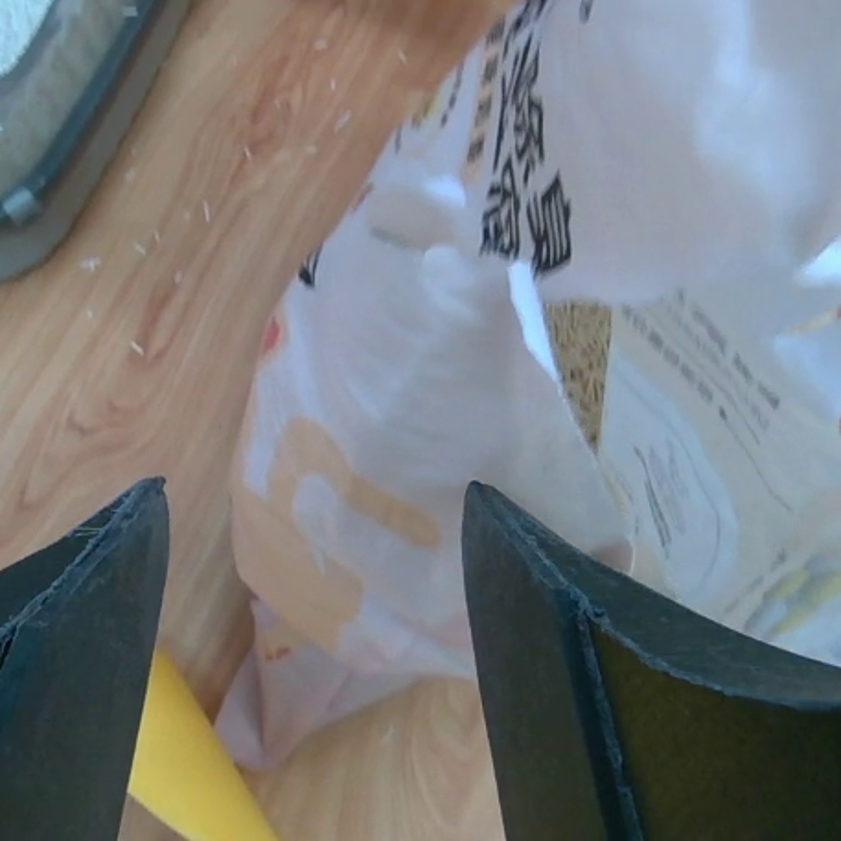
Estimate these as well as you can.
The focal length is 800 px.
Which side of centre would the yellow scoop seen at <190, 790> appear on in a copy of this photo wrongly mirrored left-to-right once, right or left?

Right

The yellow scoop seen at <190, 790> would end up on which side, left or right, if the picture were turned through 180°?

Right

